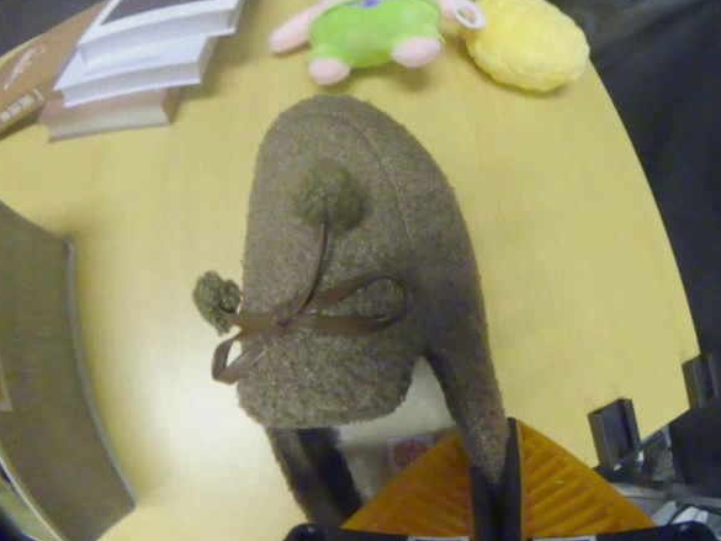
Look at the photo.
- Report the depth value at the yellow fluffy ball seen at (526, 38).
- 0.371 meters.
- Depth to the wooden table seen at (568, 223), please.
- 0.403 meters.
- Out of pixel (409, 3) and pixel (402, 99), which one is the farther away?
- Pixel (402, 99).
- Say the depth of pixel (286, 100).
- 0.402 meters.
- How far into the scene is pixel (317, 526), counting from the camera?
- 0.076 meters.
